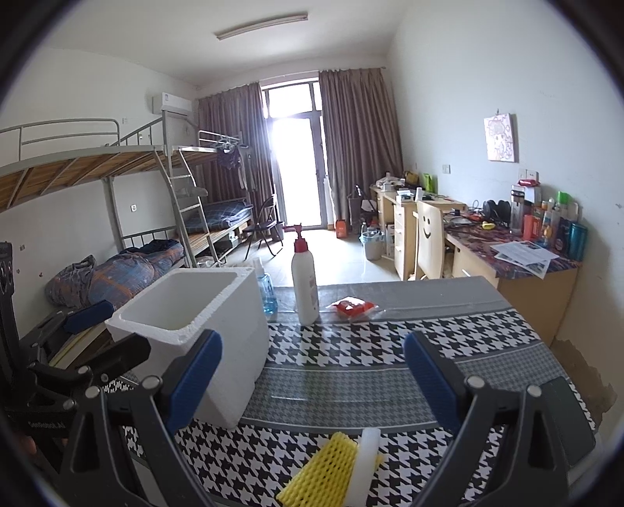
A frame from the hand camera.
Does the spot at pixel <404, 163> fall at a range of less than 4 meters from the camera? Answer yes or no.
Yes.
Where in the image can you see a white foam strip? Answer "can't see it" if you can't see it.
<365, 464>
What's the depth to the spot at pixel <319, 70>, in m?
2.91 meters.
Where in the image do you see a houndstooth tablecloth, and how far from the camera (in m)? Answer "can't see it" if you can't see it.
<351, 343>, 0.40 meters
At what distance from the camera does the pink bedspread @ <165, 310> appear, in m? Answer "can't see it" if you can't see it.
can't see it
